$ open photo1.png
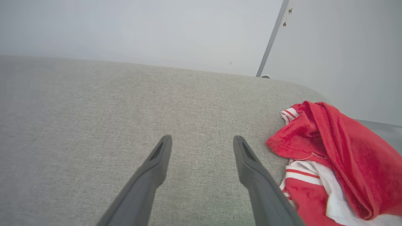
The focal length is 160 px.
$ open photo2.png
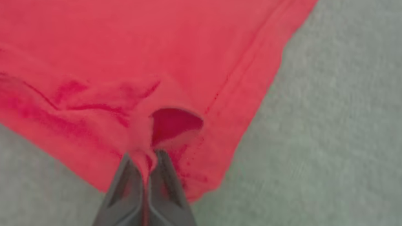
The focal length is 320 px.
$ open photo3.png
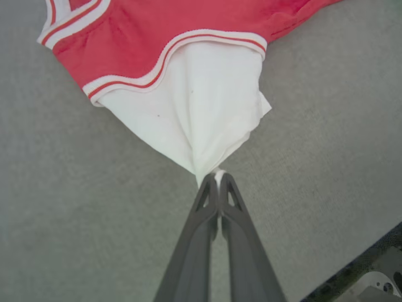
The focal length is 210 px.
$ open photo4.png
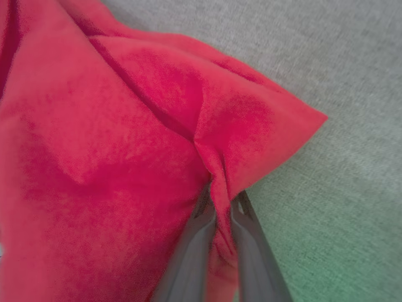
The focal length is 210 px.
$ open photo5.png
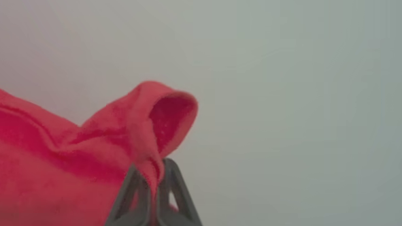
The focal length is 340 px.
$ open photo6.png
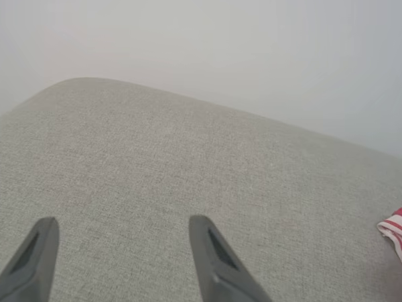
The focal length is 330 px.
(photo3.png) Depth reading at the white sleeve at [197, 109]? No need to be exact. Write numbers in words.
Sixteen centimetres.
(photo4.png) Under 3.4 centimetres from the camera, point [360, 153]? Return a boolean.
False
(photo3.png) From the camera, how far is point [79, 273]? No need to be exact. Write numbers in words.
Eighteen centimetres.
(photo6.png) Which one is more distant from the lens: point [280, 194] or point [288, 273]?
Point [280, 194].
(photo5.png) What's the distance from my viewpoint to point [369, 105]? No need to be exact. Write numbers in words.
Twenty centimetres.
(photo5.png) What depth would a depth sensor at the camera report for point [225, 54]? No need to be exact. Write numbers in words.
Nineteen centimetres.
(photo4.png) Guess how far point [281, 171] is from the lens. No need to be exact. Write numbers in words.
Nine centimetres.
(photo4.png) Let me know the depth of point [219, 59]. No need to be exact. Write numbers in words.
Ten centimetres.
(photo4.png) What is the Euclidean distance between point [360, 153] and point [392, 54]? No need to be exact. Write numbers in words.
Five centimetres.
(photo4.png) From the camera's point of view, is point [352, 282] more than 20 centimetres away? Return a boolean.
False
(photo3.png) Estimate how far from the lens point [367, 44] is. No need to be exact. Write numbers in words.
Twenty-four centimetres.
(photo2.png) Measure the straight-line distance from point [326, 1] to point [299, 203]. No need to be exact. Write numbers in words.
Fourteen centimetres.
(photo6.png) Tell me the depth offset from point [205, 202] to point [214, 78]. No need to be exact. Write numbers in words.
Thirty-six centimetres.
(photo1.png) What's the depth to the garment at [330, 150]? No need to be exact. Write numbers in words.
Eighteen centimetres.
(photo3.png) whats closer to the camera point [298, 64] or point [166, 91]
Point [166, 91].
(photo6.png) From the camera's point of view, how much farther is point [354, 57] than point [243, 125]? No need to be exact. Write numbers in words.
Fifteen centimetres.
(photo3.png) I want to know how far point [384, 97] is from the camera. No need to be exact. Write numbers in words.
Twenty-two centimetres.
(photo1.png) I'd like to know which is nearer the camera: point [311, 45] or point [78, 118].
Point [78, 118].
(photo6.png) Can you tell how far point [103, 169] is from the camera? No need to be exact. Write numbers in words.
Thirty-one centimetres.
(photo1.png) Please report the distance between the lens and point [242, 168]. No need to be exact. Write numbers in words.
Eight centimetres.
